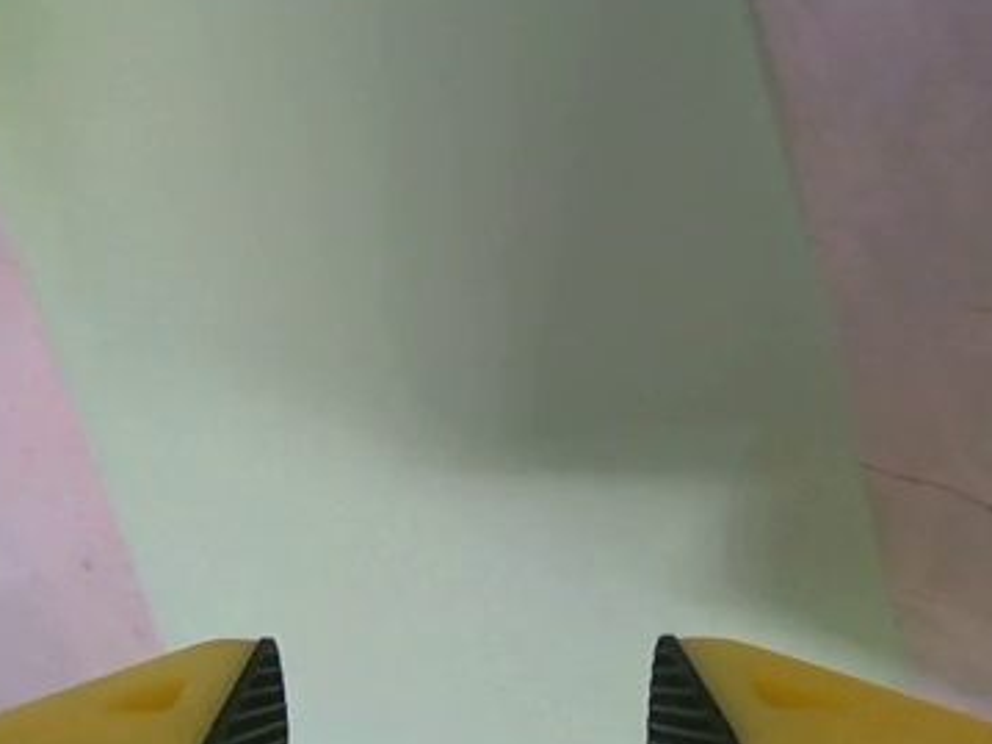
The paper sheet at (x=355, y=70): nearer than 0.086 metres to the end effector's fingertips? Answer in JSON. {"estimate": true}
